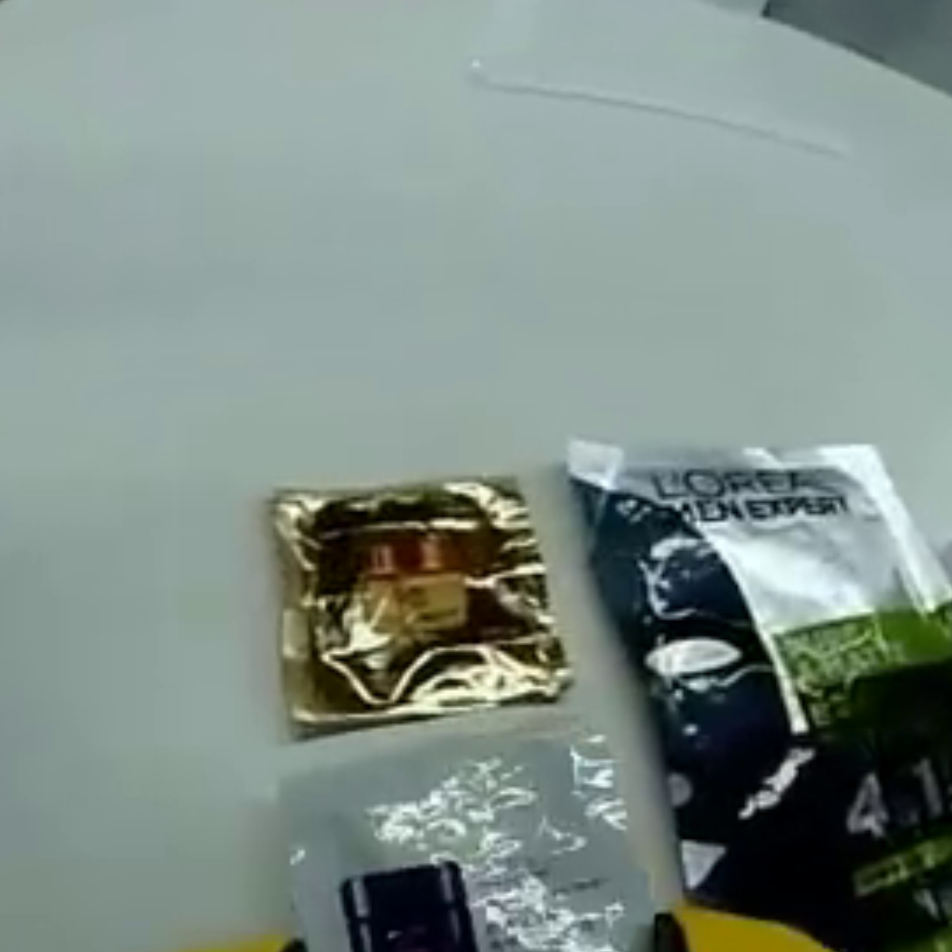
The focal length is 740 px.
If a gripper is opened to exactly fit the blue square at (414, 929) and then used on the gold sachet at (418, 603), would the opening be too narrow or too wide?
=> Too narrow.
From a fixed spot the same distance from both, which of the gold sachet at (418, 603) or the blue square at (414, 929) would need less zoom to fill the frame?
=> The gold sachet.
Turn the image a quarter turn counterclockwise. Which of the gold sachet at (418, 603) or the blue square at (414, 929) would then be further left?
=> The gold sachet.
